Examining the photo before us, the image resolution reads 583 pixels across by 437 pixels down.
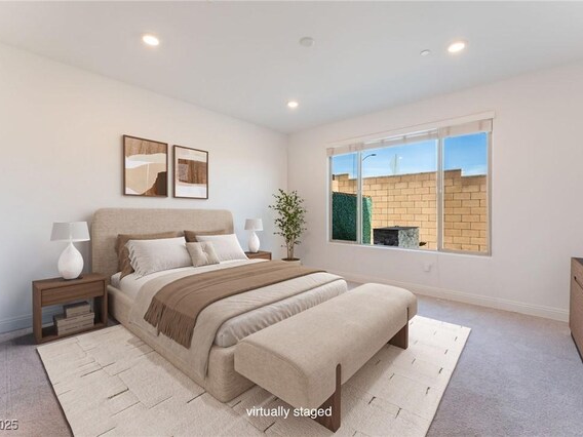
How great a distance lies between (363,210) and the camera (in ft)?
15.8

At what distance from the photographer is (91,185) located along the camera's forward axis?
3139 millimetres

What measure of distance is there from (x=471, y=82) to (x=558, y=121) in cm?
100

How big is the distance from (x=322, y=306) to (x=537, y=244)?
279 centimetres

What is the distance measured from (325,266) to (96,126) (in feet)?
13.1

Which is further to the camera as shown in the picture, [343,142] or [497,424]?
[343,142]

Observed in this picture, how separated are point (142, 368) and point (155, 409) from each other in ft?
1.67

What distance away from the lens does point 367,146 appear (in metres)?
4.57

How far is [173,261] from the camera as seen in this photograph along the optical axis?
307 centimetres

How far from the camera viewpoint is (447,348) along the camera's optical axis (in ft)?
7.78

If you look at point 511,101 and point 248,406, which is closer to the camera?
point 248,406

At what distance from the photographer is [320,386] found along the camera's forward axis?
1.35 metres

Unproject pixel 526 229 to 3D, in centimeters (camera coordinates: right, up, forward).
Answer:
(271, -13, 323)

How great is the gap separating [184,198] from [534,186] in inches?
173

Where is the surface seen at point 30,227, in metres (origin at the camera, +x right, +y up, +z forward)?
(-2.63, -0.09, 2.75)

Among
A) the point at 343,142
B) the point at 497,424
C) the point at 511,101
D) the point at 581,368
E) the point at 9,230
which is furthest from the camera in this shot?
the point at 343,142

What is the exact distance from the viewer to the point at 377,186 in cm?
468

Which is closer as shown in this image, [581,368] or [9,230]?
[581,368]

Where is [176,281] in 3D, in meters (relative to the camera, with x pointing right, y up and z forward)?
(-1.01, -0.55, 2.41)

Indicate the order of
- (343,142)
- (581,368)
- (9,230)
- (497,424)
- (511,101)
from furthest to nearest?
(343,142) > (511,101) > (9,230) > (581,368) > (497,424)

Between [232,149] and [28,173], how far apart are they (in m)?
2.60

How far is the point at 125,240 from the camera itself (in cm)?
317

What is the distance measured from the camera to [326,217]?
5125 mm
